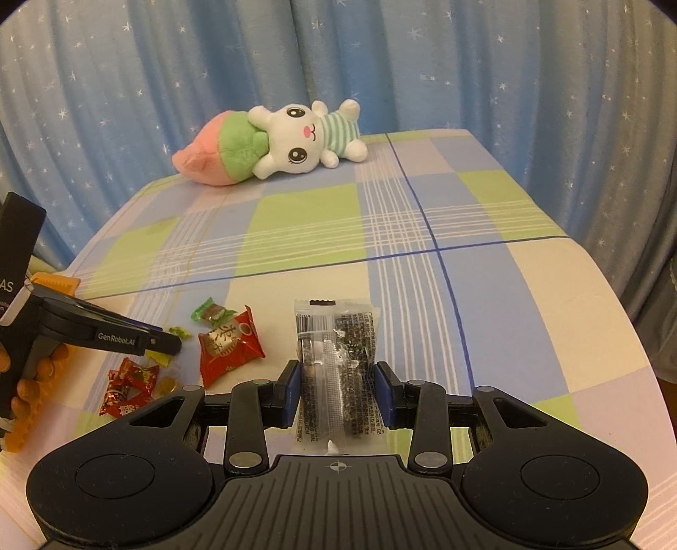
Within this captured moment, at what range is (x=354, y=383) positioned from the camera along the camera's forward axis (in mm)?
137

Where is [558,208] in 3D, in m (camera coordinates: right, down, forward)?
(0.598, -0.230, 0.681)

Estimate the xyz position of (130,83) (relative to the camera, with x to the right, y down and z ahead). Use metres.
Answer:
(-0.520, -0.526, 0.534)

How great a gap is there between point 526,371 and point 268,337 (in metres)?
0.212

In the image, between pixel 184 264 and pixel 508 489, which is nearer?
pixel 508 489

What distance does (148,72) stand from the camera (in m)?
0.526

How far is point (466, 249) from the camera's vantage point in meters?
0.301

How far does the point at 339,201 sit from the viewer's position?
0.411 m

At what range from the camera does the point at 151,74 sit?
1.752ft

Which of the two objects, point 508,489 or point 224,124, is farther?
point 224,124

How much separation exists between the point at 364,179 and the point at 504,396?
416 mm

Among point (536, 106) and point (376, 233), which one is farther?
point (536, 106)

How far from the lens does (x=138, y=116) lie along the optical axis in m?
0.604

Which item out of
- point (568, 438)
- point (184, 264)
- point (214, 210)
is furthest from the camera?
point (214, 210)

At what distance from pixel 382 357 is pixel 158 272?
12.50 inches

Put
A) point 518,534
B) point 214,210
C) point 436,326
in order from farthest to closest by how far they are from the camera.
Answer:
point 214,210 > point 436,326 > point 518,534

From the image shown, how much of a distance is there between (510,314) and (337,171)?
1.164 ft

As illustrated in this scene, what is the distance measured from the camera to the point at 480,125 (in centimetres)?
63.9

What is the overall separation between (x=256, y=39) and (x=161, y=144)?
378mm

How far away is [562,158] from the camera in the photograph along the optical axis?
59.5 centimetres

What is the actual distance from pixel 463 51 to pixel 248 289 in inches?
25.25

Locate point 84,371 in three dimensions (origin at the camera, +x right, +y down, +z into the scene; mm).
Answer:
(-295, 91, 274)

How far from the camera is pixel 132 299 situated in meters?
0.348
